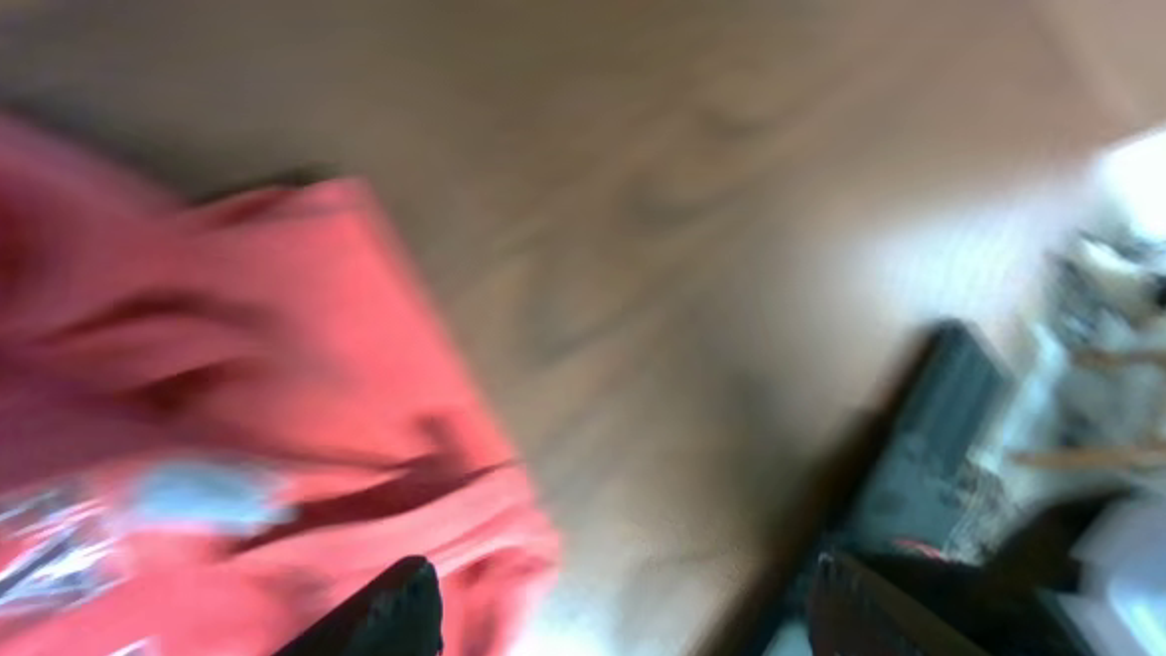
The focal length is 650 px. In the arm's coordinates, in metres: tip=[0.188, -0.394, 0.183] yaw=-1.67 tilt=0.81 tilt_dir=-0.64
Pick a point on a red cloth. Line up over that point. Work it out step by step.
Red cloth: at (217, 330)
Where the gripper would land: (400, 528)
Gap right in the image ≈ -0.070 m
Gap up in the image ≈ 0.070 m
Image right, in the arm's axes = (cos(yaw), sin(yaw)) = (cos(-1.67), sin(-1.67)) = (-0.099, -0.995)
Image up, in the arm's axes = (-sin(yaw), cos(yaw)) = (0.995, -0.099)
Move = gap right * image right + gap up * image up = -0.070 * (-0.099, -0.995) + 0.070 * (0.995, -0.099) = (0.077, 0.063) m
New position = tip + move = (0.188, -0.394) + (0.077, 0.063) = (0.265, -0.331) m
Distance to move = sqrt(0.077^2 + 0.063^2) = 0.099 m
Lined up before the move (within 0.02 m)? 0.099 >= 0.02, so no
